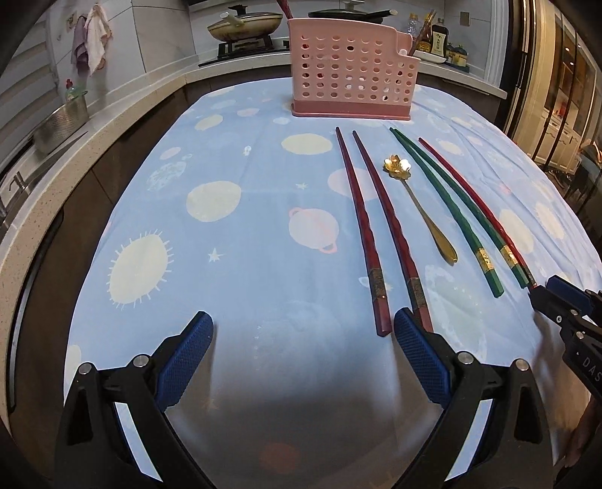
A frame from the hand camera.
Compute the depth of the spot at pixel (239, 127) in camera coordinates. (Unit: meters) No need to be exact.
0.28 m
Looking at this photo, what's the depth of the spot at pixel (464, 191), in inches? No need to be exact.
7 in
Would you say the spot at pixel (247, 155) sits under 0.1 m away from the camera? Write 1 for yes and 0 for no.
0
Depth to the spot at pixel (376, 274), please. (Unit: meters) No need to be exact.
0.13 m
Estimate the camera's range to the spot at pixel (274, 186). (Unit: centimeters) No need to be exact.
19 cm
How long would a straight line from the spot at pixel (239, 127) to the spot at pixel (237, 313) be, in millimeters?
254 mm
